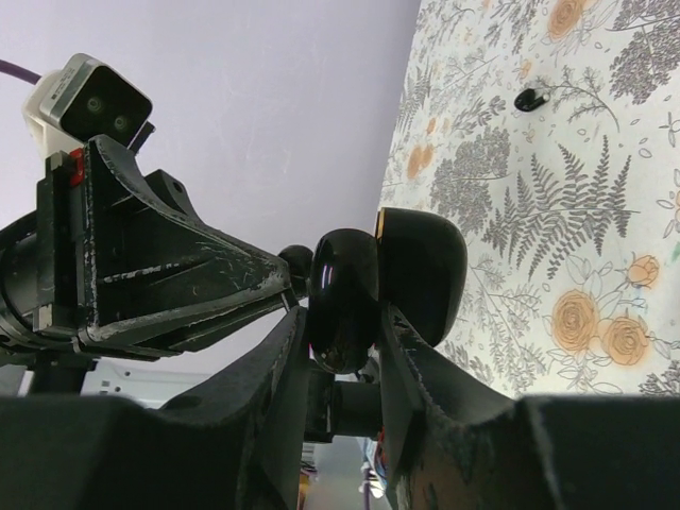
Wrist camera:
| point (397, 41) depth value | 788 millimetres |
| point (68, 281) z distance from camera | 197 millimetres |
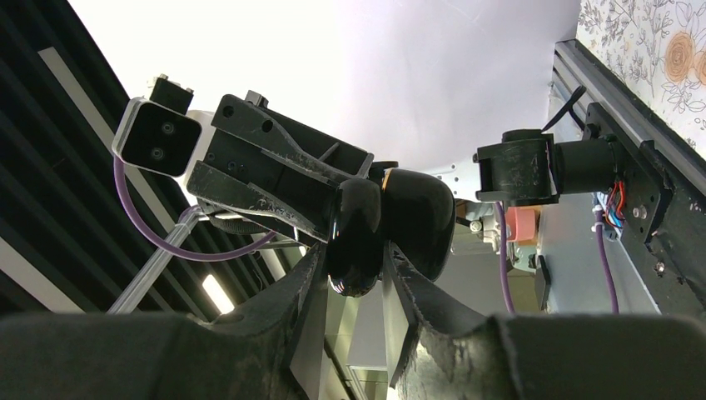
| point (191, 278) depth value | 2610 millimetres |
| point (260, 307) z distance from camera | 80 millimetres |
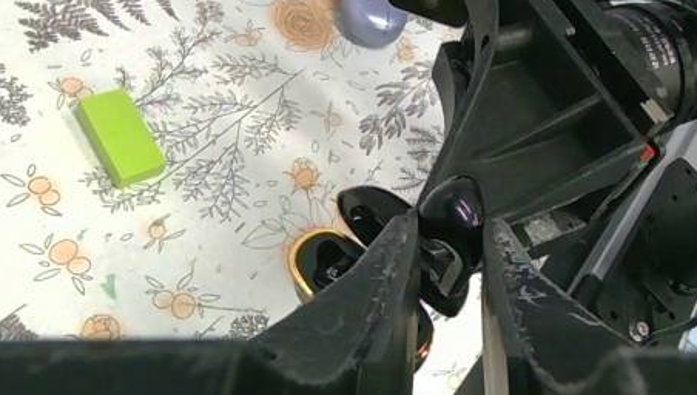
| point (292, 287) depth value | 377 millimetres |
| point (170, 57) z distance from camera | 411 millimetres |
